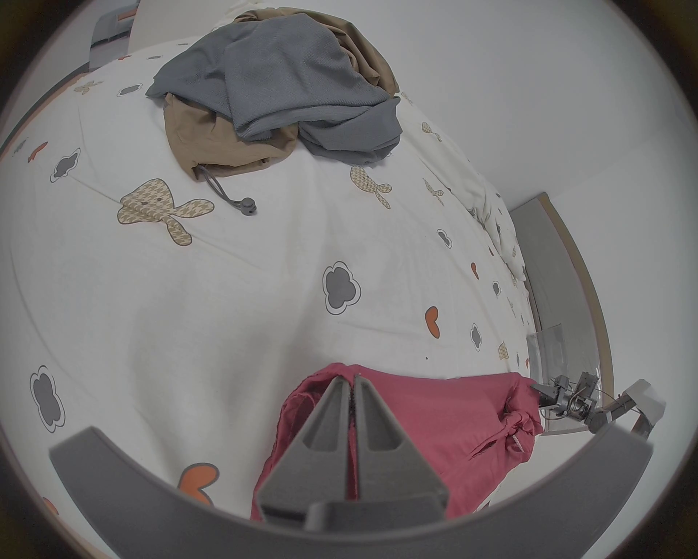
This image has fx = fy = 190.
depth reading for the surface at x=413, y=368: 0.188 m
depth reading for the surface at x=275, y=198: 0.166 m
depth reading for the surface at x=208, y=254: 0.118 m
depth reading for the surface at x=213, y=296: 0.112 m
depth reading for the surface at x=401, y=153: 0.409 m
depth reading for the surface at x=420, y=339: 0.209 m
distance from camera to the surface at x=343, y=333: 0.158 m
